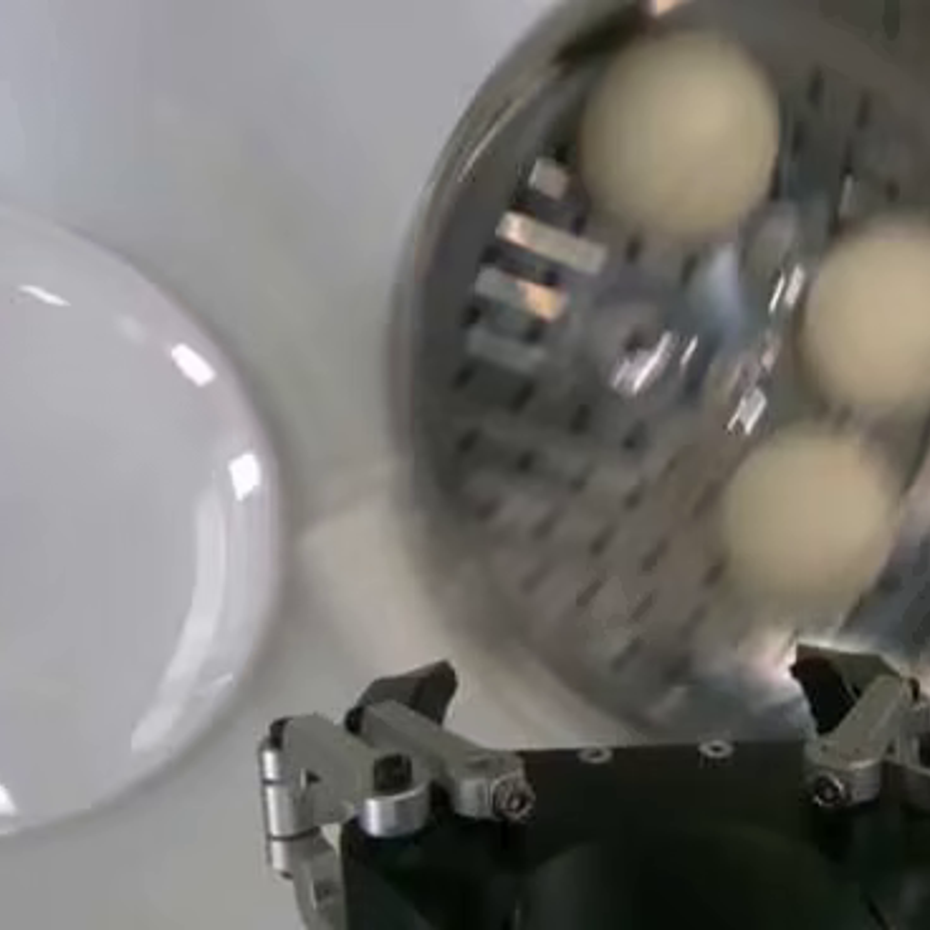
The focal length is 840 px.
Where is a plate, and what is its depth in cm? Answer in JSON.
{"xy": [24, 473], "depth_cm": 42.1}
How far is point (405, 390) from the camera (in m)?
0.311
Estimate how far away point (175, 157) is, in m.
0.421
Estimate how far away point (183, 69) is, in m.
0.414
